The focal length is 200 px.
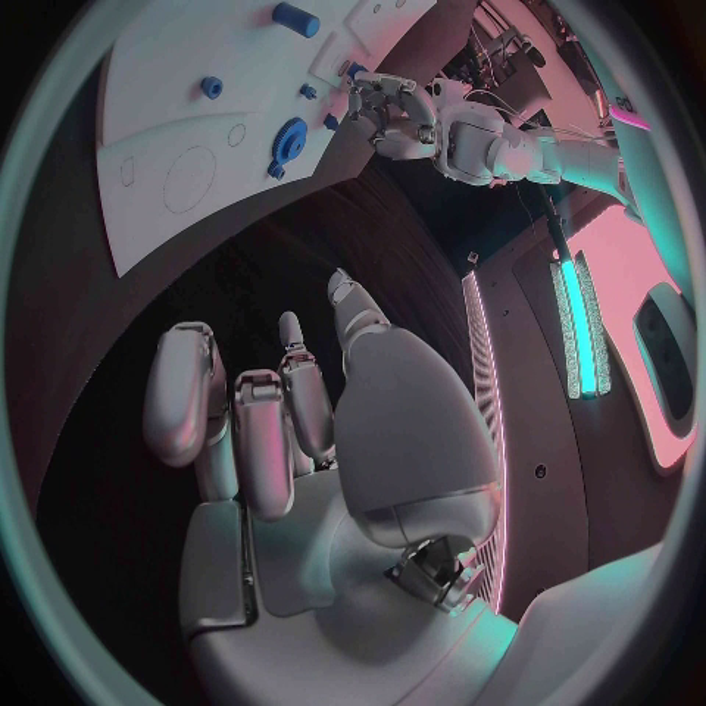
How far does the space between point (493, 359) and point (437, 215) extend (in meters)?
1.65

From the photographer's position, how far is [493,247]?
2.20 metres

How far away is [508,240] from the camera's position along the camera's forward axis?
205.6 centimetres

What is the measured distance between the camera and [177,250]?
188mm

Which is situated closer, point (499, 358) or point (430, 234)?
point (499, 358)

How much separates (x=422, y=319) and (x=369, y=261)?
1.792ft

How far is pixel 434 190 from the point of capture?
2.04 m

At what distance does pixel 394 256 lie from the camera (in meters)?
1.44

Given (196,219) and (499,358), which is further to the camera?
(499,358)

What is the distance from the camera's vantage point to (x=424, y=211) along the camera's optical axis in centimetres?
224.5

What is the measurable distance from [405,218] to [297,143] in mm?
2031

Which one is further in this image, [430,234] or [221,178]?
[430,234]

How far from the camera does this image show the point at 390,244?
4.788 ft

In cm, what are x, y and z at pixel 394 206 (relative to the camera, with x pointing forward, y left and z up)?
(182.6, -49.1, 122.3)

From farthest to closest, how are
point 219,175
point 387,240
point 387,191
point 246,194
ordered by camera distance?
point 387,191 → point 387,240 → point 246,194 → point 219,175

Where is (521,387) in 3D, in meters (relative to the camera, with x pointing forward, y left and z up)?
(1.203, -1.368, -0.218)

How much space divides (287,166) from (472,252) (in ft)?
9.62

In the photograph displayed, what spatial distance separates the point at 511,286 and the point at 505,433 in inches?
54.88

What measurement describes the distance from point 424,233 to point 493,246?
43.94 inches

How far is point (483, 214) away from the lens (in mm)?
1998

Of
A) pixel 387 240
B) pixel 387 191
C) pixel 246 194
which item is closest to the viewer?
pixel 246 194

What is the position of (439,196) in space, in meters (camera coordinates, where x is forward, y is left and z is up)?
(2.073, -1.159, 1.597)

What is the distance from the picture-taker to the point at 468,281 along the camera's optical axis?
246.5 centimetres
